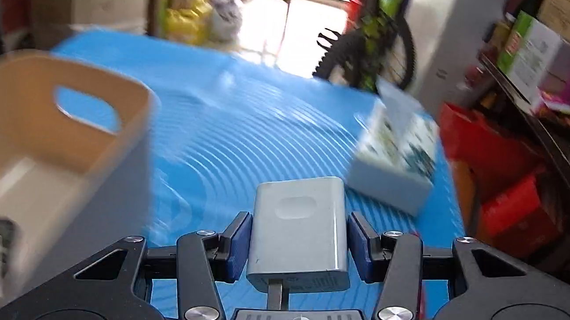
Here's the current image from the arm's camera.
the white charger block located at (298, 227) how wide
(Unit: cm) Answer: 3.5
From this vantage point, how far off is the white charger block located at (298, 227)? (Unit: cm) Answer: 11.8
